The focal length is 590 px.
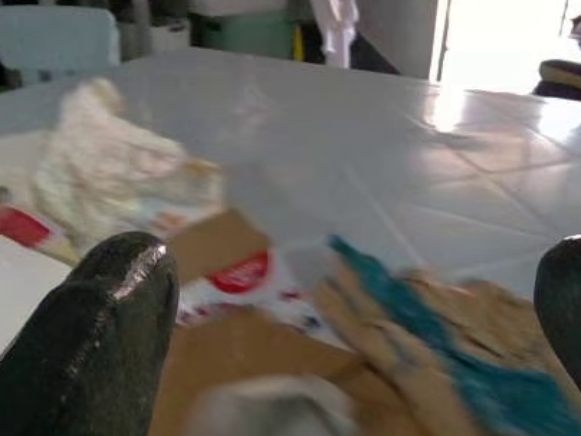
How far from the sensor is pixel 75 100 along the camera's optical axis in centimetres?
37.0

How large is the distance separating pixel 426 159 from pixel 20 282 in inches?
14.54

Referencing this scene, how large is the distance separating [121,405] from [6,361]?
0.01 meters

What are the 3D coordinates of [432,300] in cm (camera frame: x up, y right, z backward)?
(-4.3, 7.4, -30.1)

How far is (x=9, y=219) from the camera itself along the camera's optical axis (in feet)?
1.15

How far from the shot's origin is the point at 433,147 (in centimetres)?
57.0

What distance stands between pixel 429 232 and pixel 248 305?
165 millimetres

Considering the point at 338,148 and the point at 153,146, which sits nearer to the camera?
the point at 153,146

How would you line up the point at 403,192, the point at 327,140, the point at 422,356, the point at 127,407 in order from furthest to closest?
1. the point at 327,140
2. the point at 403,192
3. the point at 422,356
4. the point at 127,407

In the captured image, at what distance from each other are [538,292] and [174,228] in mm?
259

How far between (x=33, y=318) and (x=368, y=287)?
241mm

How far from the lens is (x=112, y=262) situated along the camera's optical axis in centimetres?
9.0

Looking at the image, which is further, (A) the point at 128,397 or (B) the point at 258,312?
(B) the point at 258,312

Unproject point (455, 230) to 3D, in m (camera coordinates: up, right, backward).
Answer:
(-0.009, 0.118, -0.413)

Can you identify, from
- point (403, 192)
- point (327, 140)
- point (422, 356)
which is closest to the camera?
point (422, 356)

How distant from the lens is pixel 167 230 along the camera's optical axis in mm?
338

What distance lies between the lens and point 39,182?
1.286ft

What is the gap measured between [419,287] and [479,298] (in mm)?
33

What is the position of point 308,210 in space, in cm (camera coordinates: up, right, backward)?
(0.6, 1.3, -43.8)

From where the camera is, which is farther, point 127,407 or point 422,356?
point 422,356

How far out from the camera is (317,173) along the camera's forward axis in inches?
19.80

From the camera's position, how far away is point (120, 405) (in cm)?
7.4

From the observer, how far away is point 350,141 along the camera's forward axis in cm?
57.6
